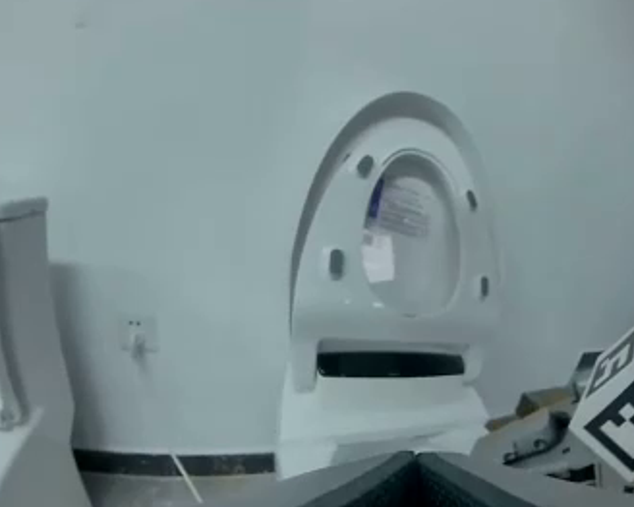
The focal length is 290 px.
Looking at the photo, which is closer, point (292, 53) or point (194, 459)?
point (292, 53)

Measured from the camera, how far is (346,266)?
1.500ft

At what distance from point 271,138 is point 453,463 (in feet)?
2.023

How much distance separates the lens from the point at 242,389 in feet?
2.245

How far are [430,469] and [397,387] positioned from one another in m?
0.428

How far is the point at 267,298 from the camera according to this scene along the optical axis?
657mm

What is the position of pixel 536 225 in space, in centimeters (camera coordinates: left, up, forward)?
(-65.4, 11.3, 73.2)

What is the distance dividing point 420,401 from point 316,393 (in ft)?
0.638

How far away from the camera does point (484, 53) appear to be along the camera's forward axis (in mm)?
612

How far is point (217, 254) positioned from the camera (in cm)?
62.4

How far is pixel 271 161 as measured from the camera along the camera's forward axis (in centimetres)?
60.6

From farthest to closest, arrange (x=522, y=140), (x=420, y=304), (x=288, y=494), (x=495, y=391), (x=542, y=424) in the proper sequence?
1. (x=495, y=391)
2. (x=522, y=140)
3. (x=420, y=304)
4. (x=542, y=424)
5. (x=288, y=494)

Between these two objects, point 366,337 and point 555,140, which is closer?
point 366,337

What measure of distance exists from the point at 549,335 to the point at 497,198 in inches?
24.71

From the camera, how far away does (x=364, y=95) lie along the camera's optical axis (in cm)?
60.1

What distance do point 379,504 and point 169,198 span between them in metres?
0.634

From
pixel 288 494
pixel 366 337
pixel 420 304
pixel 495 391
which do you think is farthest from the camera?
pixel 495 391

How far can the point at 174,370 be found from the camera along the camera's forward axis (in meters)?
0.651

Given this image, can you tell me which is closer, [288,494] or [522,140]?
[288,494]

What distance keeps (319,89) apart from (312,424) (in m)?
0.626

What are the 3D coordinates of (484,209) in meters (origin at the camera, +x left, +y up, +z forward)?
(-0.336, 0.102, 0.539)

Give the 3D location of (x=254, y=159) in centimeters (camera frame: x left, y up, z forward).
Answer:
(12.7, 18.5, 59.9)

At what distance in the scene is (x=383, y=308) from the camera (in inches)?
18.09
